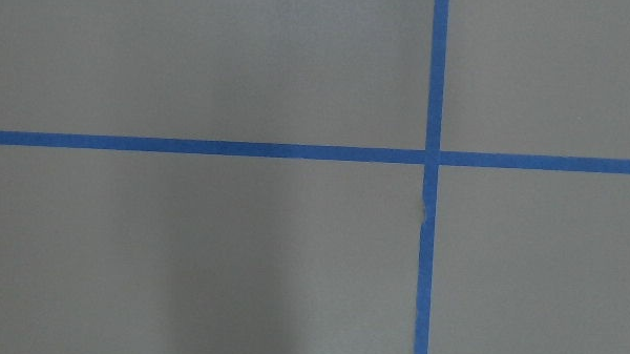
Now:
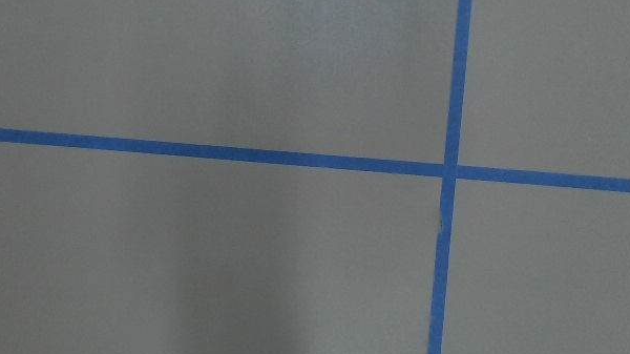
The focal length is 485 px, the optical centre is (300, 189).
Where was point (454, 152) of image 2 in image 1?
[435, 138]
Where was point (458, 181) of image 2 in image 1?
[441, 167]
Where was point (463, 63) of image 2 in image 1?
[443, 41]
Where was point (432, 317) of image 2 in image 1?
[417, 311]
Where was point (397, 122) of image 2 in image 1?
[375, 107]
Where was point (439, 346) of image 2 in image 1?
[426, 340]
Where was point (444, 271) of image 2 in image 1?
[429, 262]
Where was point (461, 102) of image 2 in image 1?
[442, 83]
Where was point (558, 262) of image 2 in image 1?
[548, 248]
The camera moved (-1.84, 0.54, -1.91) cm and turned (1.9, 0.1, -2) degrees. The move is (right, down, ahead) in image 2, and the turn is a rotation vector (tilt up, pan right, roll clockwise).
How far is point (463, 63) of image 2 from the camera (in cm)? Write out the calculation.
In image 1: (443, 41)
Lens distortion: small
With the camera's turn undone = (443, 41) rotated by (-1.9, -0.1, 2) degrees = (446, 63)
Parallax in x = 446 - 463 = -17 px
Pixels from centre = 446 - 300 = 146 px
Depth = (focal length * move right - pixels from centre * move ahead) / parallax = (485 * (-1.84) - 146 * (-1.91)) / (-17) = (-892.4 - (-278.86)) / (-17) = -613.54 / (-17) = 36.1 cm
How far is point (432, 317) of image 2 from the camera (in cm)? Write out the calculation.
In image 1: (417, 311)
Lens distortion: small
With the camera's turn undone = (417, 311) rotated by (-1.9, -0.1, 2) degrees = (413, 332)
Parallax in x = 413 - 432 = -19 px
Pixels from centre = 413 - 300 = 113 px
Depth = (focal length * move right - pixels from centre * move ahead) / parallax = (485 * (-1.84) - 113 * (-1.91)) / (-19) = (-892.4 - (-215.83)) / (-19) = -676.57 / (-19) = 35.6 cm
